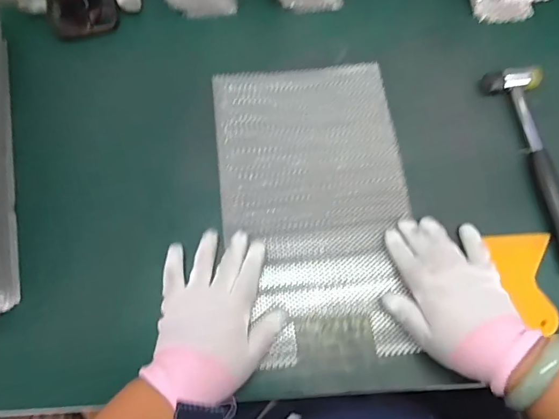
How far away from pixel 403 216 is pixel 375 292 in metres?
0.086

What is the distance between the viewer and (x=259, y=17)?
55.2 cm

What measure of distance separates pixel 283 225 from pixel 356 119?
152mm

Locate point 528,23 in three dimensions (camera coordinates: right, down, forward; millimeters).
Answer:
(314, -234, 532)

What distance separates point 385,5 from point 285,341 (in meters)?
0.443

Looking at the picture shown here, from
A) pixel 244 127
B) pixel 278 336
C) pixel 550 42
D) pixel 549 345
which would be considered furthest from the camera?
pixel 550 42

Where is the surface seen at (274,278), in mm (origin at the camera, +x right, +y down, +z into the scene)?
(-5, 70, 421)

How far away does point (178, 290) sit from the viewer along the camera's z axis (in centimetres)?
39.9

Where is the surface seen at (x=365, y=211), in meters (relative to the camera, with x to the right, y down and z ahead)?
(0.092, 0.003, 0.442)

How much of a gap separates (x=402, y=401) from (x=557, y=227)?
0.240m

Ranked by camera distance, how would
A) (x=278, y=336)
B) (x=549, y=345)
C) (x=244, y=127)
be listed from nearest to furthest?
(x=549, y=345)
(x=278, y=336)
(x=244, y=127)

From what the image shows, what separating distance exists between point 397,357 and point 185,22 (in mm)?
470

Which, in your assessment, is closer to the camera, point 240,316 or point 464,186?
point 240,316

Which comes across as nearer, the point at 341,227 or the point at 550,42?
the point at 341,227

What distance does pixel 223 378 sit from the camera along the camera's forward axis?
0.342m

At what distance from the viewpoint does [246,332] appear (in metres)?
0.378

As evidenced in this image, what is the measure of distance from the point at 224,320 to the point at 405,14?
445mm

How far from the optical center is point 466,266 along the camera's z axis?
404mm

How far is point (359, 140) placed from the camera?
0.471 metres

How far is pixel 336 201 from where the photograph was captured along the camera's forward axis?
0.449 metres

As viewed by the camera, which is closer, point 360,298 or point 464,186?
point 360,298

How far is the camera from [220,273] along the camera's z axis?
1.345 feet

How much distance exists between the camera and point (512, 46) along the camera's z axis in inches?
20.70
